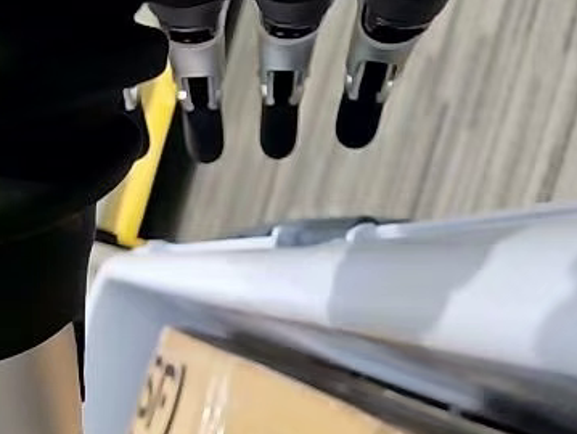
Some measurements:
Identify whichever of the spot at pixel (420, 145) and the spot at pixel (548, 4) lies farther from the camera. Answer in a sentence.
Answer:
Of the spot at pixel (420, 145) and the spot at pixel (548, 4), the more distant from the viewpoint is the spot at pixel (420, 145).
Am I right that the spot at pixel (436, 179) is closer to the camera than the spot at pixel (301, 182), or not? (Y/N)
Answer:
Y
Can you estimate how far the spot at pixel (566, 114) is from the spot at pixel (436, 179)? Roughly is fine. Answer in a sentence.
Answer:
The actual distance between the spot at pixel (436, 179) and the spot at pixel (566, 114) is close to 18 cm.
